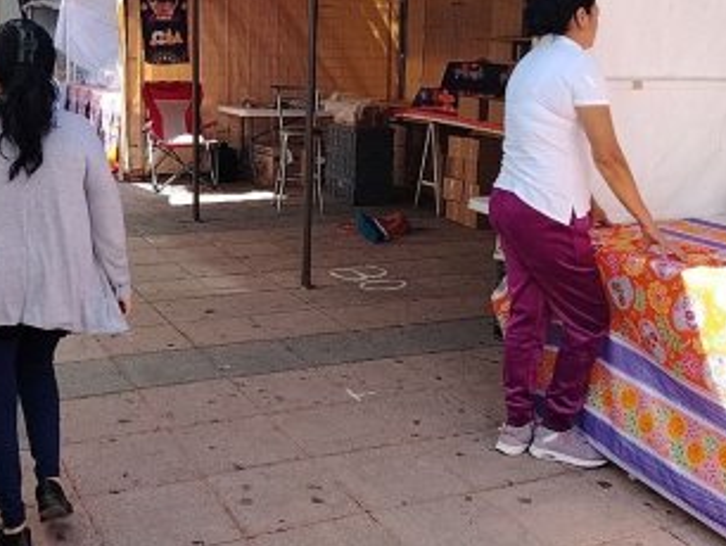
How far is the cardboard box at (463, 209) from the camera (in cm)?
813.3
